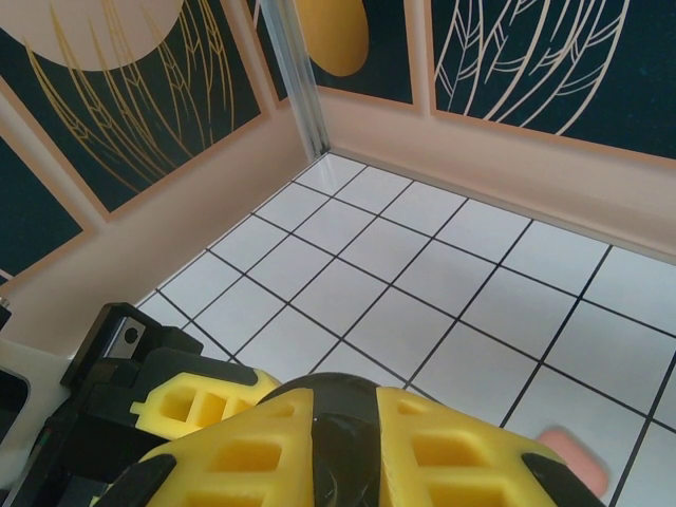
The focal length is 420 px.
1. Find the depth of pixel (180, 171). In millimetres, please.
678
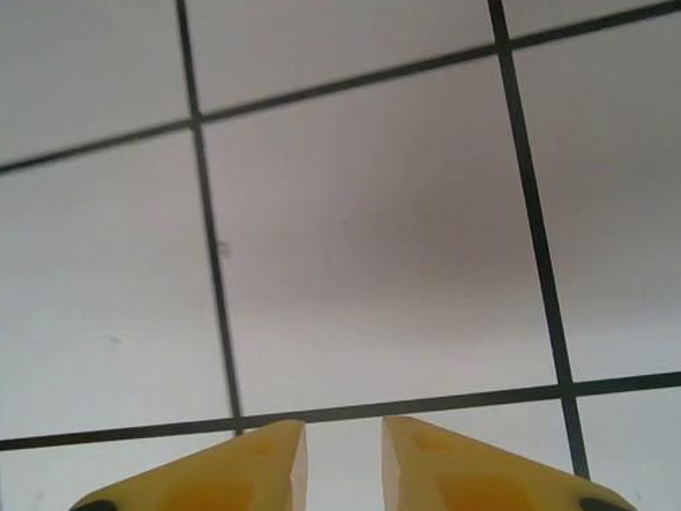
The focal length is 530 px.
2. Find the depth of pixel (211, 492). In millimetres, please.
70
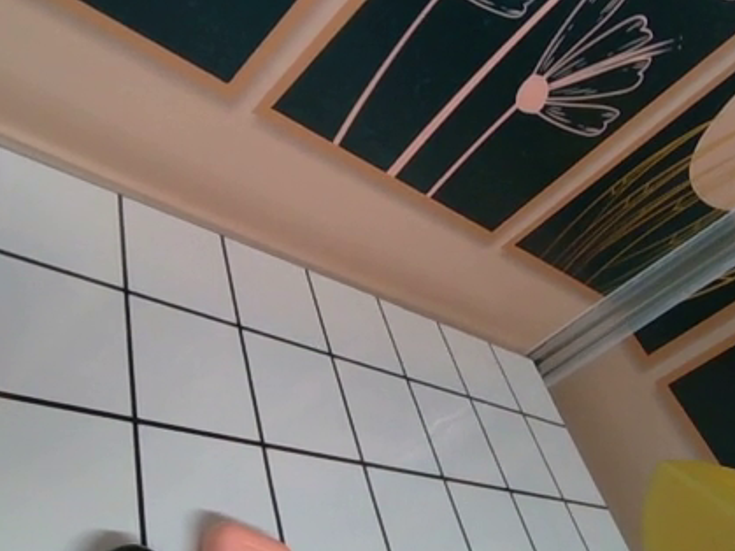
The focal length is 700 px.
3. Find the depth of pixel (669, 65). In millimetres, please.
644
